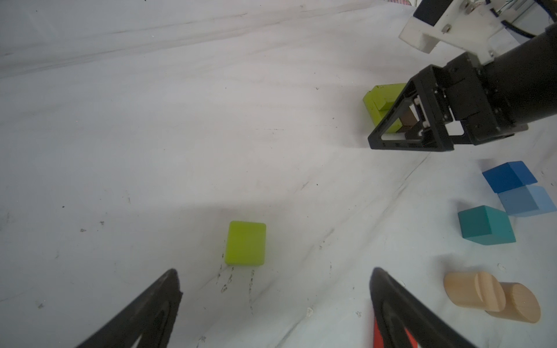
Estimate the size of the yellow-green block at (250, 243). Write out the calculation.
Physical size ≈ 3.0 cm
Opposite edges: (226, 242), (265, 244)
Apparent size = √((265 - 226)² + (244 - 242)²) = 39 px
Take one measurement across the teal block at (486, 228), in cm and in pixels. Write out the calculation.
Physical size ≈ 4.2 cm
Opposite edges: (482, 205), (490, 244)
Apparent size = √((490 - 482)² + (244 - 205)²) = 40 px
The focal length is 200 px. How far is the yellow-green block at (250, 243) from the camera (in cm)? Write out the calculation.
Distance = focal length · physical size / apparent size = 200 · 3.0 / 39 = 15.4 cm
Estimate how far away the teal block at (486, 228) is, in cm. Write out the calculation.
Distance = focal length · physical size / apparent size = 200 · 4.2 / 40 = 21.0 cm
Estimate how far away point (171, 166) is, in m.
0.198
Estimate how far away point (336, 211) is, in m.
0.211
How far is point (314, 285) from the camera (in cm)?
17.7
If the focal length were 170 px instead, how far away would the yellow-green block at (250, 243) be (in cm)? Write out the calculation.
Distance = focal length · physical size / apparent size = 170 · 3.0 / 39 = 13.1 cm
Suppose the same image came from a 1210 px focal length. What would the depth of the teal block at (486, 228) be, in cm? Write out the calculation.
Distance = focal length · physical size / apparent size = 1210 · 4.2 / 40 = 127.0 cm
